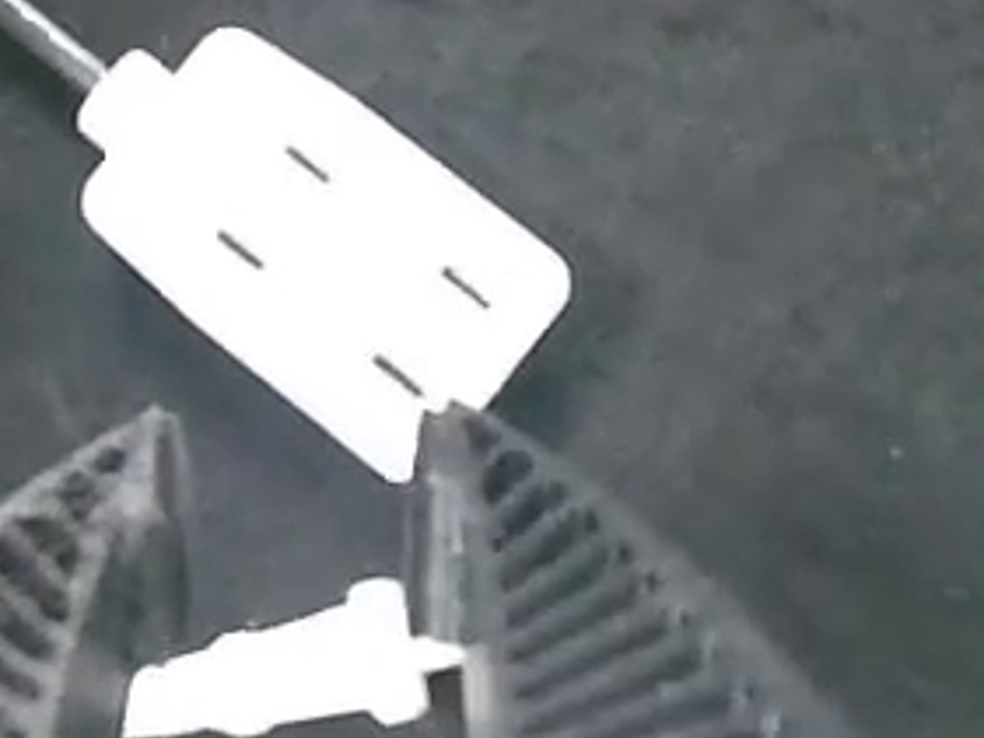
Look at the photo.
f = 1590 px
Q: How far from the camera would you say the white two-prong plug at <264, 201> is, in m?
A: 0.171
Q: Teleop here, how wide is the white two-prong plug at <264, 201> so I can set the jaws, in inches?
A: 1.2
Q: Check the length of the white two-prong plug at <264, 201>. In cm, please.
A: 5.7
